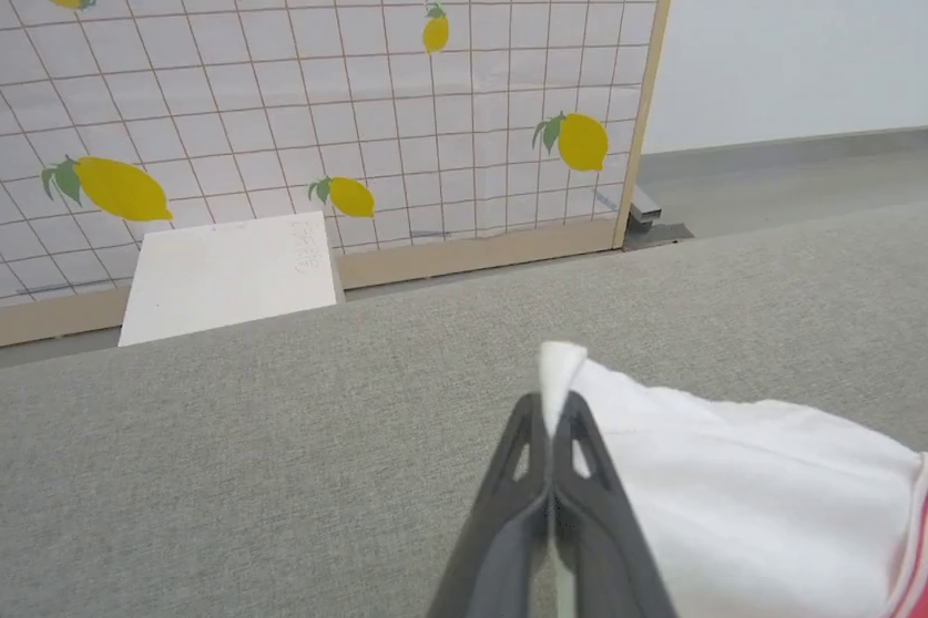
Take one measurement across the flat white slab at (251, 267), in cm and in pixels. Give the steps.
Actual span ≈ 22.4 cm
Endpoints: (131, 290), (330, 252)
Apparent span = √((330 − 131)² + (290 − 252)²) = 203 px
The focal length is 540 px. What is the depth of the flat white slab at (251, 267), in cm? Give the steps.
Depth = focal length × actual span / apparent span = 540 × 22.4 / 203 = 59.6 cm
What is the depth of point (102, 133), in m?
0.56
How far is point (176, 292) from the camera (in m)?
0.60
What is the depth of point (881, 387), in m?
0.26
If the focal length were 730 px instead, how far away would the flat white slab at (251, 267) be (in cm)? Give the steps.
Depth = focal length × actual span / apparent span = 730 × 22.4 / 203 = 80.6 cm
